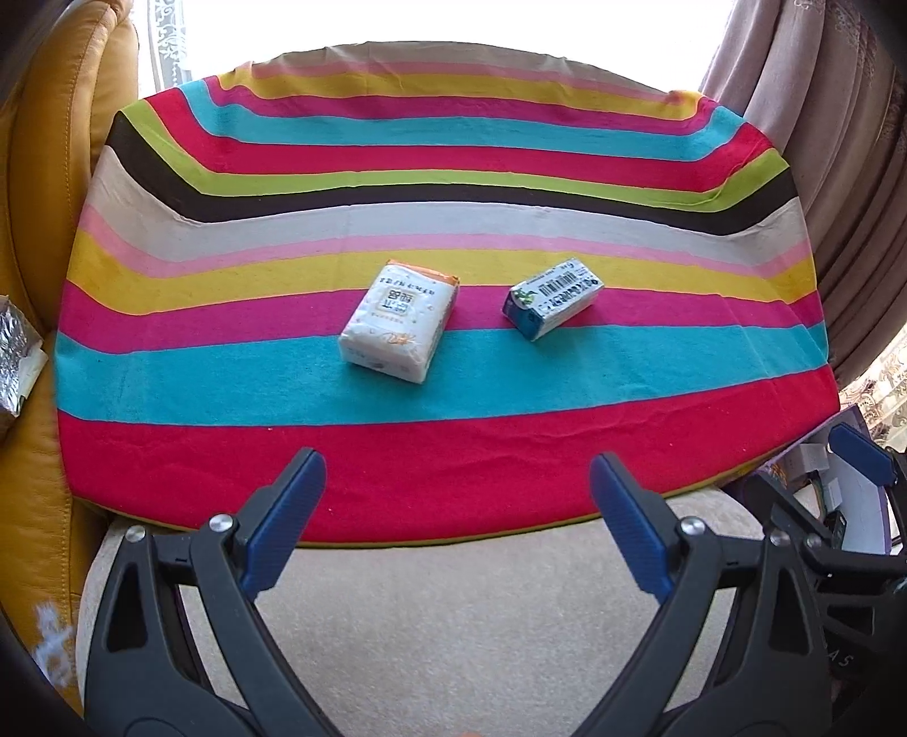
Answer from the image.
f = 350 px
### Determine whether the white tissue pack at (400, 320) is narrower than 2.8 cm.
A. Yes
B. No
B.

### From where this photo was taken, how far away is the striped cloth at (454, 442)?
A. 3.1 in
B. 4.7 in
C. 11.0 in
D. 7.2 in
D.

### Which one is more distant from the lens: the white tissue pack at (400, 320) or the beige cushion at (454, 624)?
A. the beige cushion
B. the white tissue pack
B.

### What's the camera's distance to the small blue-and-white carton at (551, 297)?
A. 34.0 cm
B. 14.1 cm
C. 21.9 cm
C.

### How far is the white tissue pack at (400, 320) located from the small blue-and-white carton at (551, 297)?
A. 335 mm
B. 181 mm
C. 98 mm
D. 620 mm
C.

